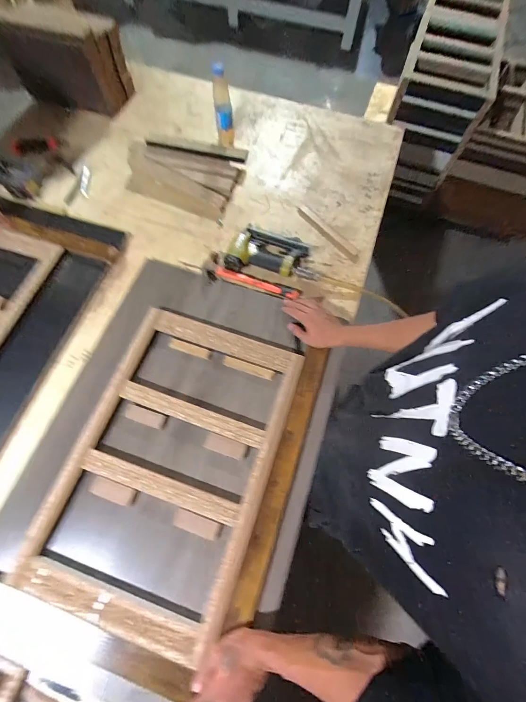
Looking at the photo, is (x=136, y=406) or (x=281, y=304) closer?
(x=136, y=406)

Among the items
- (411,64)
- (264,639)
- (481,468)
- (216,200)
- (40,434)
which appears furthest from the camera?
(411,64)

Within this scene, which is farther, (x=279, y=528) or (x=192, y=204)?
(x=192, y=204)

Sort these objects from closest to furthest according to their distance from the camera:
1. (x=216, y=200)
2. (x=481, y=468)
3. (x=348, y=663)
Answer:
(x=481, y=468) → (x=348, y=663) → (x=216, y=200)

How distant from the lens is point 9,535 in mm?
556

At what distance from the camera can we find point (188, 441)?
628mm

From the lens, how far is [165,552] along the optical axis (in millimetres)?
568

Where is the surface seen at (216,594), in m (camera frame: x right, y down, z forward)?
(-0.078, 0.415, 0.528)

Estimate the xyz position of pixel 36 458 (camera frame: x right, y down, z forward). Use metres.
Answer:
(-0.444, 0.210, 0.608)

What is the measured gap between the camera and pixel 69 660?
0.50m

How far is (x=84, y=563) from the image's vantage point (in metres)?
0.55

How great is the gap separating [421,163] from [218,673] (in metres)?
2.07

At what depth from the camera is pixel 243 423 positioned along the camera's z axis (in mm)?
632

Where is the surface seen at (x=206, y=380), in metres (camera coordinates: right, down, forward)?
(-0.126, 0.066, 0.686)

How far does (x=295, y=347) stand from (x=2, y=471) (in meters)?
0.64

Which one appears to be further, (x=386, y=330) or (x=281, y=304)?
(x=281, y=304)

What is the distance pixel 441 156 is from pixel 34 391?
80.38 inches

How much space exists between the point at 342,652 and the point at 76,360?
2.324ft

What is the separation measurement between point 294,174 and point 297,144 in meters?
0.19

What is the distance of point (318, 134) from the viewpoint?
1.04 m

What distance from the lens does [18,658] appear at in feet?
1.64

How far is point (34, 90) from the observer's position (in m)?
0.98

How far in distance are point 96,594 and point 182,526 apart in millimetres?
170
